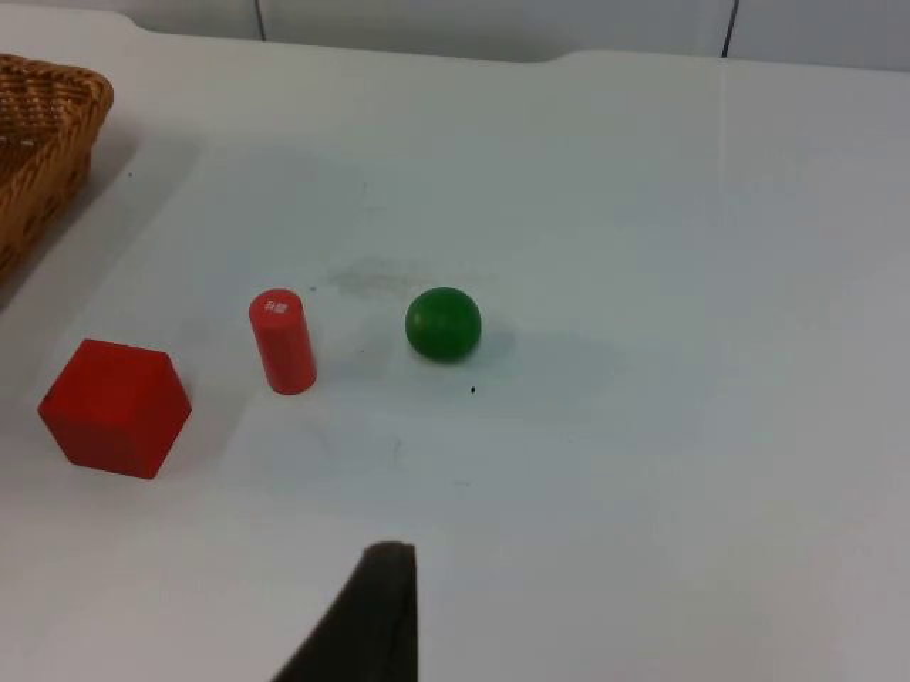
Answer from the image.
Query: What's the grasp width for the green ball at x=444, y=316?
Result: around 4.3 cm
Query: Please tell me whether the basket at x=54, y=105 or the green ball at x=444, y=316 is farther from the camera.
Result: the basket
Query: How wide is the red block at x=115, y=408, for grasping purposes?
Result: around 6.4 cm
